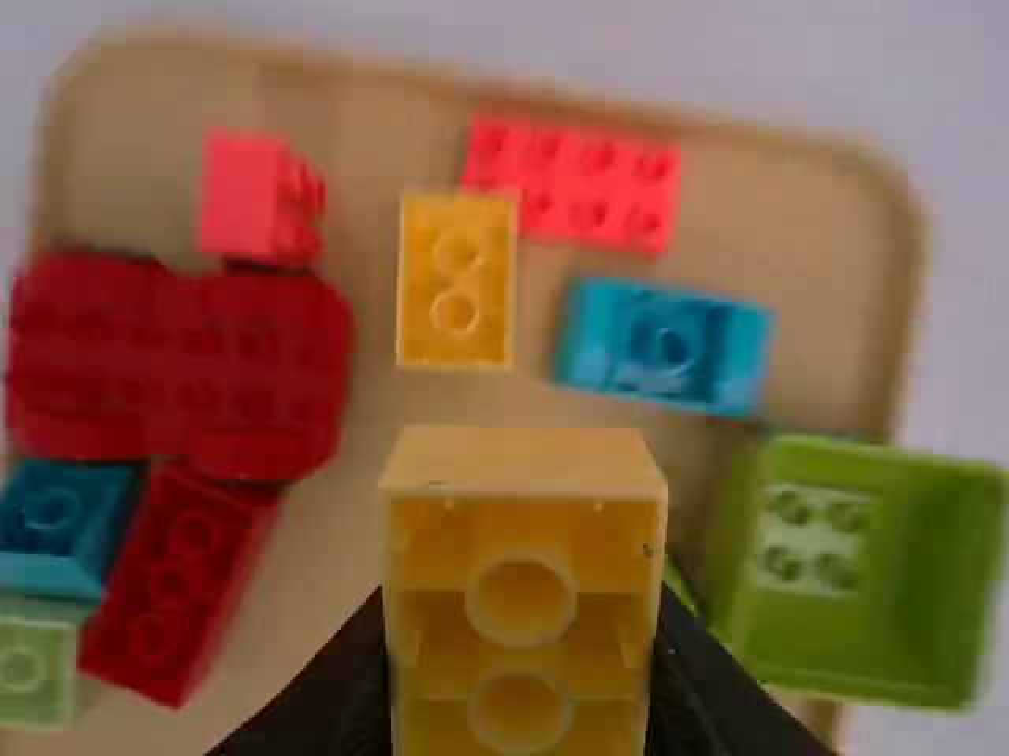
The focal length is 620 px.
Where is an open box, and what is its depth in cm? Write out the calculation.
Location: (860, 567)
Edge pixels: (833, 700), (873, 446)
Span in pixels = √((873 - 833)² + (700 - 446)²) = 257 px
True span ≈ 6.6 cm
Depth = focal length × true span / span in pixels = 620 × 6.6 / 257 = 15.9 cm
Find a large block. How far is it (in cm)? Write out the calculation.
Location: (524, 468)
Edge pixels: (383, 589), (659, 589)
Span in pixels = 659 - 383 = 276 px
True span ≈ 3.3 cm
Depth = focal length × true span / span in pixels = 620 × 3.3 / 276 = 7.4 cm
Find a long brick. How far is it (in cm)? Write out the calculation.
Location: (576, 181)
Edge pixels: (464, 167), (676, 201)
Span in pixels = √((676 - 464)² + (201 - 167)²) = 215 px
True span ≈ 6.5 cm
Depth = focal length × true span / span in pixels = 620 × 6.5 / 215 = 18.7 cm
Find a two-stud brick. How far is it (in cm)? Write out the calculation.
Location: (457, 284)
Edge pixels: (453, 367), (459, 191)
Span in pixels = √((459 - 453)² + (367 - 191)²) = 176 px
True span ≈ 4.9 cm
Depth = focal length × true span / span in pixels = 620 × 4.9 / 176 = 17.3 cm
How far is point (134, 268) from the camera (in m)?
0.168
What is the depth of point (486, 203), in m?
0.172
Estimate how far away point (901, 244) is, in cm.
19.4
